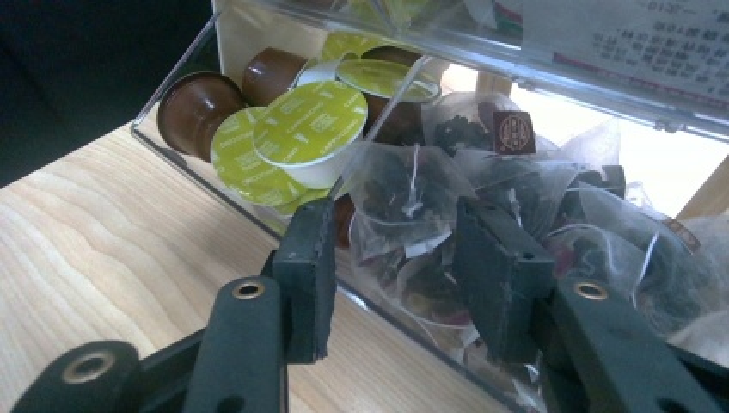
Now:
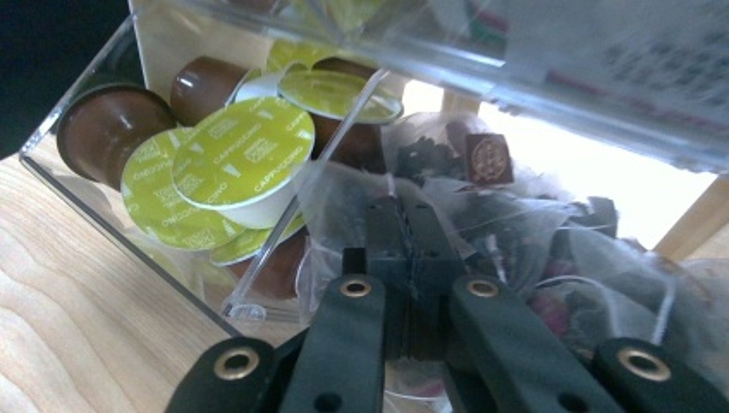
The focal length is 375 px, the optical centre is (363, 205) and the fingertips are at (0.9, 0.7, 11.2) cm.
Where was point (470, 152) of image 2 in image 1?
[497, 127]
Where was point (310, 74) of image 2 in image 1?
[361, 62]
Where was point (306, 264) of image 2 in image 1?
[355, 223]
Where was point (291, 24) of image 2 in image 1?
[350, 18]
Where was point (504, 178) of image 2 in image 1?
[527, 149]
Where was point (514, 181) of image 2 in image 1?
[536, 152]
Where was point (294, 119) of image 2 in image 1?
[351, 98]
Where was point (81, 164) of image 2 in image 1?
[175, 138]
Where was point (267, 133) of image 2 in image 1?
[328, 109]
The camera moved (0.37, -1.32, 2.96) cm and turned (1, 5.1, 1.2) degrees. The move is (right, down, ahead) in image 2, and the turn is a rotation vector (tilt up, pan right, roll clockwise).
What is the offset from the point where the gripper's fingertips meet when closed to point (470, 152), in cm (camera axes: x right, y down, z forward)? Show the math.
Match in image 1: (497, 127)
Lens distortion: small
Without the rotation = (497, 127) rotated by (-1, -5.1, -1.2) degrees = (459, 133)
Disparity in y = 133 - 152 = -19 px
Pixels from centre = 133 - 205 = -72 px
Depth = (focal length * move down - pixels from centre * move ahead) / disparity = (375 * (-1.32) - (-72) * 2.96) / (-19) = (-495 - (-213.12)) / (-19) = -281.88 / (-19) = 14.8 cm
Right of the camera = (x - centre x) * depth / focal length = (470 - 363) * 14.8 / 375 = 4.2 cm
Down from the camera = (y - centre y) * depth / focal length = (152 - 205) * 14.8 / 375 = -2.1 cm
From the fingertips = (right, down, depth) - fingertips = (4.2, -2.1, 14.8) - (0.9, 0.7, 11.2) = (3.3, -2.8, 3.6) cm
Is that point where the fingertips would close? no
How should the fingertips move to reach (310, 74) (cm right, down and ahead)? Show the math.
Match in image 1: (361, 62)
Lens distortion: small
Without the rotation = (361, 62) rotated by (-1, -5.1, -1.2) degrees = (325, 69)
Disparity in x = 325 - 310 = 15 px
Pixels from centre = 325 - 363 = -38 px
Depth = (focal length * move right - pixels from centre * move ahead) / disparity = (375 * 0.37 - (-38) * 2.96) / 15 = (138.75 - (-112.48)) / 15 = 251.23 / 15 = 16.7 cm
Right of the camera = (x - centre x) * depth / focal length = (310 - 363) * 16.7 / 375 = -2.4 cm
Down from the camera = (y - centre y) * depth / focal length = (74 - 205) * 16.7 / 375 = -5.8 cm
From the fingertips = (right, down, depth) - fingertips = (-2.4, -5.8, 16.7) - (0.9, 0.7, 11.2) = (-3.3, -6.5, 5.5) cm
Is that point where the fingertips would close? no
